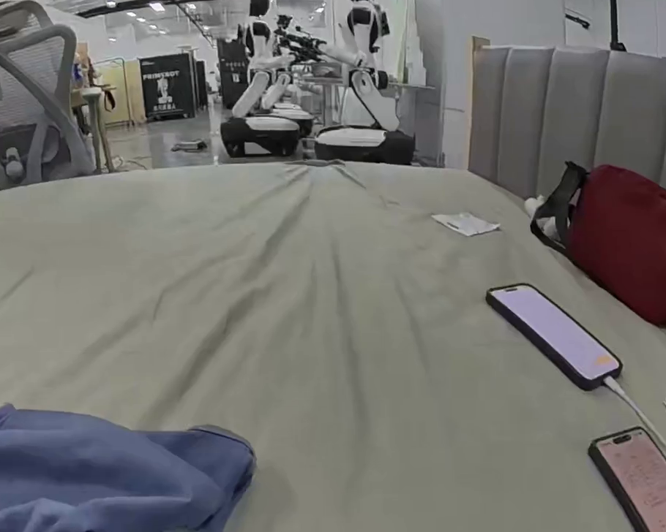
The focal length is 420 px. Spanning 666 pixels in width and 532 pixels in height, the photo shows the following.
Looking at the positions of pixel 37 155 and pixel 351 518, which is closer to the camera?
pixel 351 518

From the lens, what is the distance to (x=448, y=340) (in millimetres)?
380

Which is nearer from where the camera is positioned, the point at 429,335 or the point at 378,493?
the point at 378,493

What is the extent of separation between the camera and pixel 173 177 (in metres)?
0.885

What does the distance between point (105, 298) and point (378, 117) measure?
2.906 meters

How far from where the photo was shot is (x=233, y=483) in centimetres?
19.3

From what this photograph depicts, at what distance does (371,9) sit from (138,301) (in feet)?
9.355

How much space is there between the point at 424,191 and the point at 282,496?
0.734 m

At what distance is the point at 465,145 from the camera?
1.162m

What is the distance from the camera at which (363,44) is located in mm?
2658

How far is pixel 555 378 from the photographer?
34.6 centimetres

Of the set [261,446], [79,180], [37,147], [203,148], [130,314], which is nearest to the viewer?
[261,446]

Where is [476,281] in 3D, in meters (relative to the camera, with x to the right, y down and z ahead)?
(0.174, 0.013, 0.497)

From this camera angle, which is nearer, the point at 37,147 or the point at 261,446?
the point at 261,446

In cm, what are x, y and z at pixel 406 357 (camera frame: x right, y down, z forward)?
(6.4, 7.4, 34.8)

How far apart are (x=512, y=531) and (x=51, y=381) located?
0.346 meters

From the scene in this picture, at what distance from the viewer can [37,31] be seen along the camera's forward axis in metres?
0.869

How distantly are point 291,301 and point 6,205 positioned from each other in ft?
2.592

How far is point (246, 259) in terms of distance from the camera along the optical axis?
49.3 centimetres

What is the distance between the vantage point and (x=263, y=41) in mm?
3323

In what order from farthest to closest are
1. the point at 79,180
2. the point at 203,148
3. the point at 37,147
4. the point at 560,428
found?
the point at 203,148 > the point at 37,147 > the point at 79,180 > the point at 560,428

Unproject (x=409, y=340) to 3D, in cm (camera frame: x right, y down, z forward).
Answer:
(7.0, 6.3, 37.1)

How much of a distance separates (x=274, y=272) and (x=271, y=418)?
0.728 ft
